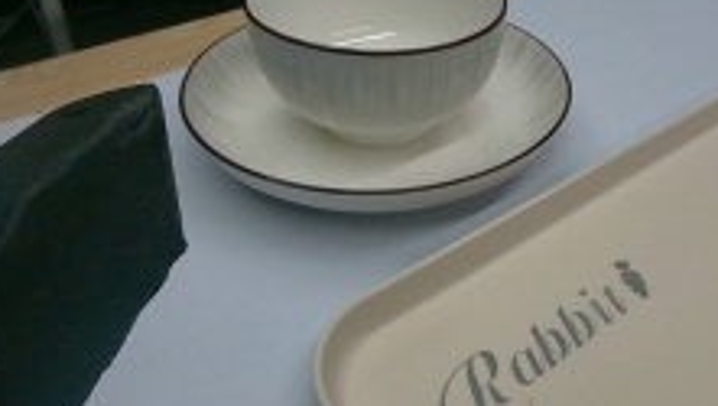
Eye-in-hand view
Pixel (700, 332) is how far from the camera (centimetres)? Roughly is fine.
24 cm
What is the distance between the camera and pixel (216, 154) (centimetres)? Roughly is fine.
29 cm
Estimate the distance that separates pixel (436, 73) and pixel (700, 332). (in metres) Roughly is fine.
0.14 m
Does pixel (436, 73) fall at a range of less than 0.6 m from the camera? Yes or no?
Yes
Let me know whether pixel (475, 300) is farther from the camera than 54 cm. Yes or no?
No
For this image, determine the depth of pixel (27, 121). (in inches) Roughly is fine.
15 in
